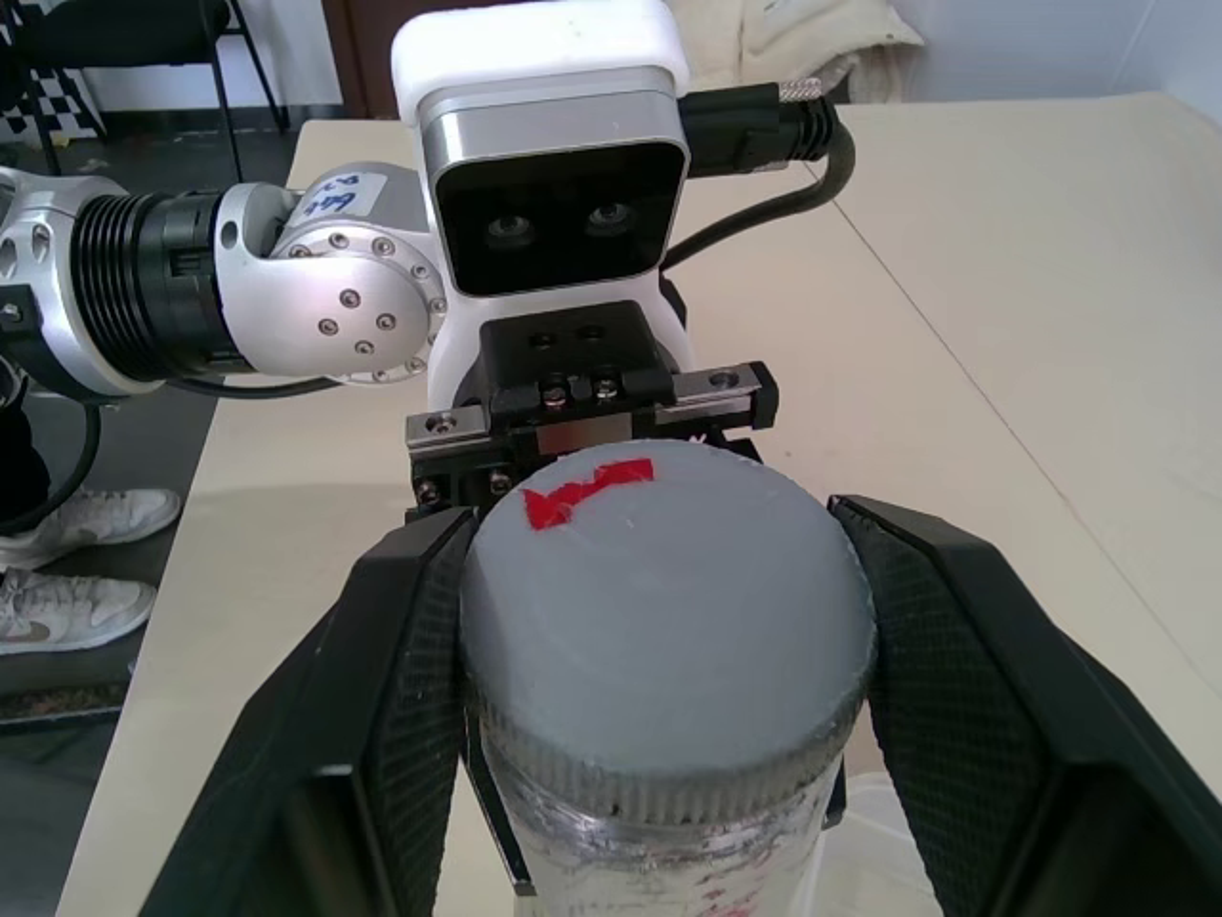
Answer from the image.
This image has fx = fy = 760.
In this image, the depth of the lid is roughly 8 cm.
In reality, the lid is 5 cm wide.
